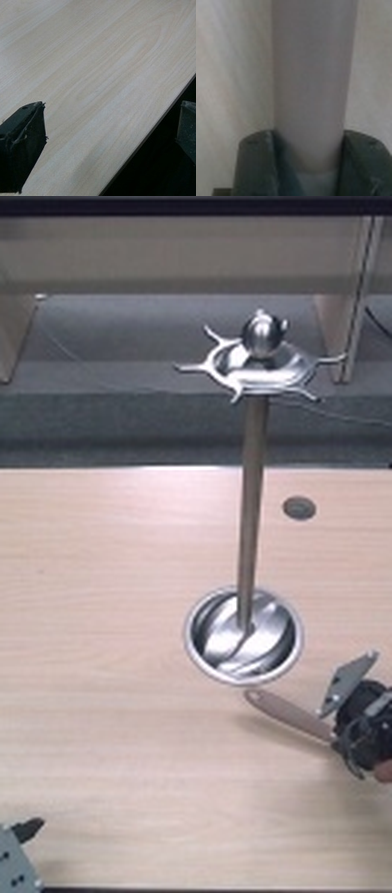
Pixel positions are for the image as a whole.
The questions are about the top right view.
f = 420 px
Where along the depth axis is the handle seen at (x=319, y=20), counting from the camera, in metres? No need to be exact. 0.09
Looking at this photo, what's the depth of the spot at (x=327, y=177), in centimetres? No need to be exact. 10
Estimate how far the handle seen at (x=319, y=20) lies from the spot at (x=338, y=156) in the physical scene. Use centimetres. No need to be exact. 3
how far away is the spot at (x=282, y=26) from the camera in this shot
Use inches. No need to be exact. 3
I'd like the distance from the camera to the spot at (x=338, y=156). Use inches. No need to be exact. 4
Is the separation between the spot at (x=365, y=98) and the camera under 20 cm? yes
